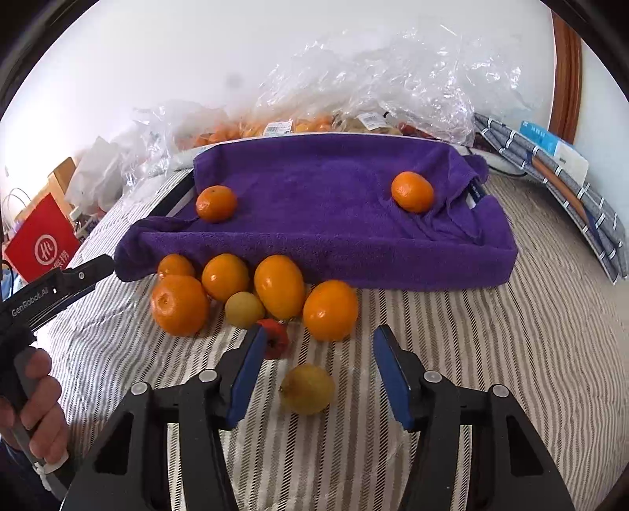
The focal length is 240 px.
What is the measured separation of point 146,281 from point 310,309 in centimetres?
17.4

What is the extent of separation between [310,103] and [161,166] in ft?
0.919

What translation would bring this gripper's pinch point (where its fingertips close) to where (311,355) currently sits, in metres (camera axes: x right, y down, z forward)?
(-0.006, 0.016, 0.009)

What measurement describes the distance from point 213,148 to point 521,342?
0.414 m

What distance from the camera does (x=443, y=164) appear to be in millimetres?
244

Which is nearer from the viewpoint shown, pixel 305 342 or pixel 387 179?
pixel 305 342

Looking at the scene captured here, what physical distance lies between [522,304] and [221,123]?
1.805 ft

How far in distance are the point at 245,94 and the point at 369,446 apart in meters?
0.550

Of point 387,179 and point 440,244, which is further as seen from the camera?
point 387,179

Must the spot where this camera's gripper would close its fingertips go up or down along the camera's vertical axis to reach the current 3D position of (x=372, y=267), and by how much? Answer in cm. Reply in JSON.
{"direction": "up", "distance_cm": 3.6}

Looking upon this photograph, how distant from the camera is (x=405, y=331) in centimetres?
14.3

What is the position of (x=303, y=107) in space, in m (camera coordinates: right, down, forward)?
(-0.027, -0.286, 0.365)

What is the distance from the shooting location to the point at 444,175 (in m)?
0.236

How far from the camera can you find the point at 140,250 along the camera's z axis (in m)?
0.183

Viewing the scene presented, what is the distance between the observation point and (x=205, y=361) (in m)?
0.139

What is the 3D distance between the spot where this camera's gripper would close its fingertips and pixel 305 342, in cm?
2.1

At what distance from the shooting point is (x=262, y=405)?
0.390 ft

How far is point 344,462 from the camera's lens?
9.4cm

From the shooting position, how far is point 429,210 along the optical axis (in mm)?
202

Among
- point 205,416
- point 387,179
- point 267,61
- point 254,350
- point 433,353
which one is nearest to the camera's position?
point 205,416

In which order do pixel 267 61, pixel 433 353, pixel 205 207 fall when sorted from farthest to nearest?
1. pixel 267 61
2. pixel 205 207
3. pixel 433 353

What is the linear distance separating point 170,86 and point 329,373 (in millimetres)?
631

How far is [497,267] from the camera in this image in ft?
0.441

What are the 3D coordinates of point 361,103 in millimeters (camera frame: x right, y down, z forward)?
(67, -259, 318)

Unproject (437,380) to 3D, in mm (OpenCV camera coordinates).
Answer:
(41, 39, 70)

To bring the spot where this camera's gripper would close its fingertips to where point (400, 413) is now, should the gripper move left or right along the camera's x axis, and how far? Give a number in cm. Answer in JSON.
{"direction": "right", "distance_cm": 2.6}
